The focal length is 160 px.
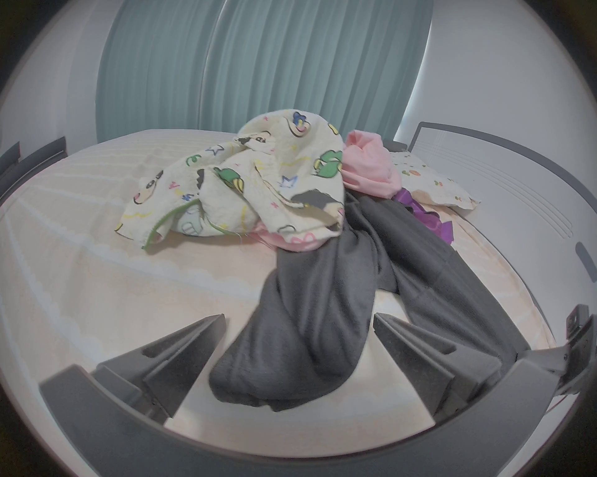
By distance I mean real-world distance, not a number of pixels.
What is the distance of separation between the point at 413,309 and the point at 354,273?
0.07 m

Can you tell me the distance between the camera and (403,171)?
555mm

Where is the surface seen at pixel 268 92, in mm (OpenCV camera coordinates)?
(-231, -1141, 980)

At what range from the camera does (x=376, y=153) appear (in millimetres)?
200

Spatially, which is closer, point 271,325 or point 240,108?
point 271,325

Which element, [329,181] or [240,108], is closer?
[329,181]

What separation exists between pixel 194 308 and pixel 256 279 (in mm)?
51

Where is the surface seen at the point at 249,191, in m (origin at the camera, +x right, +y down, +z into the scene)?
(-0.039, -0.038, 0.126)

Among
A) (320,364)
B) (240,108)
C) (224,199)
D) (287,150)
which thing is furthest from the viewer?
(240,108)

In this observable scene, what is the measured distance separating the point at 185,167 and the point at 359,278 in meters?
0.20

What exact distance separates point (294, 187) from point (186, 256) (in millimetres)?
112

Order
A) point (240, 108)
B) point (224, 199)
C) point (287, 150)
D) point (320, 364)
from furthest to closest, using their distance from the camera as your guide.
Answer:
point (240, 108), point (287, 150), point (224, 199), point (320, 364)

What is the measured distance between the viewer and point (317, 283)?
0.11 meters

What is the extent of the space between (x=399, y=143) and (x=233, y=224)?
57.60 inches

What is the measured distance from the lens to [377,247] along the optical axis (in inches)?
5.82

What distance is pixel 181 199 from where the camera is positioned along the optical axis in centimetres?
12.4

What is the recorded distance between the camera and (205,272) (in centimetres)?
11.6

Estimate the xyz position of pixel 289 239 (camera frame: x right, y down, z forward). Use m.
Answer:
(-0.007, 0.001, 0.126)

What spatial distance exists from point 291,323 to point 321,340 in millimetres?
22

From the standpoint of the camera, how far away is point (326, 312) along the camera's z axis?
10.0cm

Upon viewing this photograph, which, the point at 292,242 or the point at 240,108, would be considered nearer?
the point at 292,242

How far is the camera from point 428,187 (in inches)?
19.51

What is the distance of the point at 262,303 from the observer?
0.10 m
